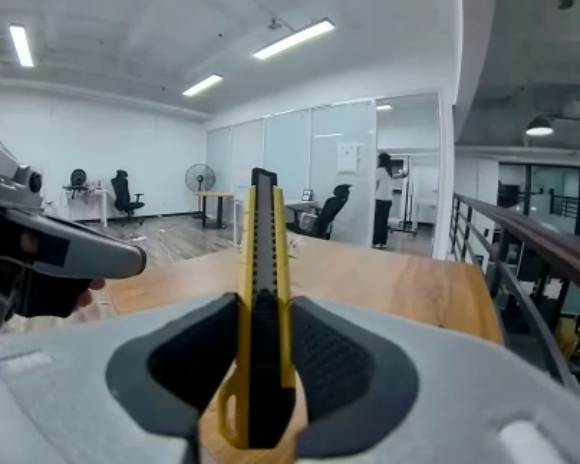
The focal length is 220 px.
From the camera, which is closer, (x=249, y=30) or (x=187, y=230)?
(x=249, y=30)

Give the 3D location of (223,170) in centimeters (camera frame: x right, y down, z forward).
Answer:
(-163.9, -150.0, 498.4)

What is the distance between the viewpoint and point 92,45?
6.758 feet

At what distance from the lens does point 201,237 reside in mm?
3786

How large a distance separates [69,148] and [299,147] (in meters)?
4.856

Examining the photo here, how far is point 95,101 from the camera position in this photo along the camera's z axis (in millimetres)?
3045

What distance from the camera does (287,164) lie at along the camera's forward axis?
3954mm

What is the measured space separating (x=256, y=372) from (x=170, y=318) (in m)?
0.052

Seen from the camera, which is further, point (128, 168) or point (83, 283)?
point (128, 168)

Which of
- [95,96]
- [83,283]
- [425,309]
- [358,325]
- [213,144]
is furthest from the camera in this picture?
[213,144]

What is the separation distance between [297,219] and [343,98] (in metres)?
2.165

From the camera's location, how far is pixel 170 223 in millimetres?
4515

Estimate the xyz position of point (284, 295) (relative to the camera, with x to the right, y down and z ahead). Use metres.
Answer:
(-0.002, 0.034, 0.119)

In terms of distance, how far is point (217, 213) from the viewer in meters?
4.830

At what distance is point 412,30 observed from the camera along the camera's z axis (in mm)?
2164

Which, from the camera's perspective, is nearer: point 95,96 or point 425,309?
point 425,309

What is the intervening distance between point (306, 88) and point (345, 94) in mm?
795

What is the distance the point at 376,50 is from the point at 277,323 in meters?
4.012

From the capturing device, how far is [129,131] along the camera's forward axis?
3.823 metres

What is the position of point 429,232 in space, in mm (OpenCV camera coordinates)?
(3163, 95, 4605)

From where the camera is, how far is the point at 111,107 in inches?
131.75

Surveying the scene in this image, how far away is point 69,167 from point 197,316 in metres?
5.511

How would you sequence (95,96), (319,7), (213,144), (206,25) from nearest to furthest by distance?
(319,7)
(206,25)
(95,96)
(213,144)
